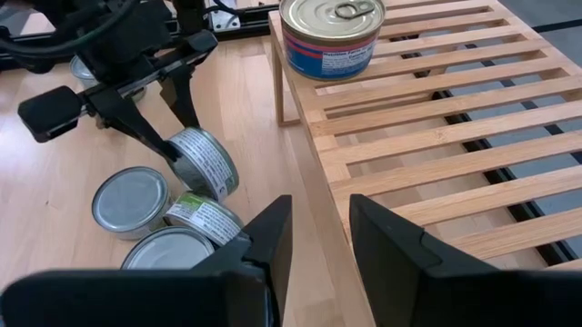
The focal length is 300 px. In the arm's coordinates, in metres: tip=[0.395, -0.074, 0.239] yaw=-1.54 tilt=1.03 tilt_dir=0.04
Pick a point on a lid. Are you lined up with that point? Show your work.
Lid: at (130, 199)
Spot straight below the gripper: (308, 280)
Error right in the image ≈ -0.198 m
Error up in the image ≈ 0.129 m
Image right, in the arm's axes = (cos(yaw), sin(yaw)) = (cos(-1.54), sin(-1.54)) = (0.031, -1.000)
Image up, in the arm's axes = (-sin(yaw), cos(yaw)) = (1.000, 0.031)
Move = error right * image right + error up * image up = -0.198 * (0.031, -1.000) + 0.129 * (1.000, 0.031) = (0.123, 0.202) m
Goal = tip + move = (0.395, -0.074) + (0.123, 0.202) = (0.518, 0.128) m
Distance to move = sqrt(0.123^2 + 0.202^2) = 0.237 m
Lined up (within 0.02 m)? 0.237 >= 0.02, so no
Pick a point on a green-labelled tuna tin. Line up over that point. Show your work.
Green-labelled tuna tin: at (196, 212)
Spot straight below the gripper: (308, 280)
Error right in the image ≈ -0.098 m
Error up in the image ≈ 0.085 m
Image right, in the arm's axes = (cos(yaw), sin(yaw)) = (cos(-1.54), sin(-1.54)) = (0.031, -1.000)
Image up, in the arm's axes = (-sin(yaw), cos(yaw)) = (1.000, 0.031)
Move = error right * image right + error up * image up = -0.098 * (0.031, -1.000) + 0.085 * (1.000, 0.031) = (0.082, 0.101) m
Goal = tip + move = (0.395, -0.074) + (0.082, 0.101) = (0.477, 0.027) m
Distance to move = sqrt(0.082^2 + 0.101^2) = 0.130 m
Lined up to begin with (within 0.02 m)? 0.130 >= 0.02, so no
